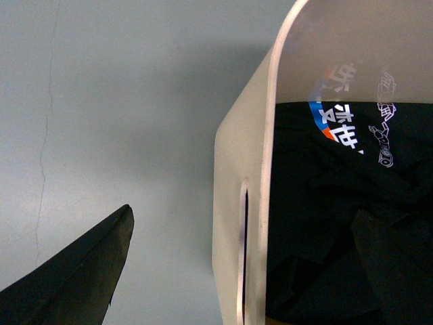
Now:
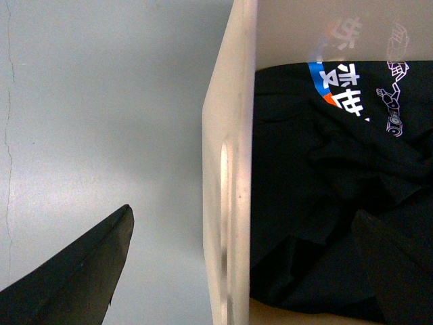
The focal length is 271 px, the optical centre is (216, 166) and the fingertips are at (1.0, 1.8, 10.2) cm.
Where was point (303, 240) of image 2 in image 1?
[303, 259]
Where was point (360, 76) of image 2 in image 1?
[354, 114]
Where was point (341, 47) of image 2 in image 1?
[337, 89]
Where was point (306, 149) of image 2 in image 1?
[307, 177]
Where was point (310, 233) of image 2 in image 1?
[310, 253]
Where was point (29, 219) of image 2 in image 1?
[56, 232]
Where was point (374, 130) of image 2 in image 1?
[367, 161]
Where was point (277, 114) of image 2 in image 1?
[281, 146]
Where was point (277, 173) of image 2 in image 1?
[280, 198]
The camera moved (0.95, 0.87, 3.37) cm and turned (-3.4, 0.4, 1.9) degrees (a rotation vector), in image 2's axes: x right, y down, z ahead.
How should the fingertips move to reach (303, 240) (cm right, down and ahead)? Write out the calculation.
In image 1: (303, 259)
Lens distortion: small
With the camera's turn undone = (303, 259) rotated by (3.4, -0.4, -1.9) degrees = (302, 238)
Parallax in y = 238 - 240 = -2 px, too small to triangulate
Depth by eye ≈ 27.1 cm
Right of the camera = (x - centre x) * depth / focal length = (303 - 216) * 27.1 / 271 = 8.7 cm
Down from the camera = (y - centre y) * depth / focal length = (240 - 166) * 27.1 / 271 = 7.4 cm
From the fingertips = (right, down, depth) - fingertips = (8.7, 7.4, 27.1) - (1.0, 1.8, 10.2) = (7.7, 5.6, 16.9) cm
Between the fingers? no
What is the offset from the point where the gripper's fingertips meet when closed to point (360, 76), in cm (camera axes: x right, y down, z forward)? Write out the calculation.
In image 1: (354, 114)
Lens distortion: small
With the camera's turn undone = (354, 114) rotated by (3.4, -0.4, -1.9) degrees = (351, 93)
Parallax in y = 93 - 76 = 17 px
Pixels from centre = 93 - 166 = -73 px
Depth = (focal length * move down - pixels from centre * move ahead) / parallax = (271 * 0.87 - (-73) * 3.37) / 17 = (235.77 - (-246.01)) / 17 = 481.78 / 17 = 28.3 cm
Right of the camera ≈ 15.2 cm
Down from the camera ≈ -9.6 cm
From the fingertips = (right, down, depth) - fingertips = (15.2, -9.6, 28.3) - (1.0, 1.8, 10.2) = (14.2, -11.4, 18.1) cm
Between the fingers? no
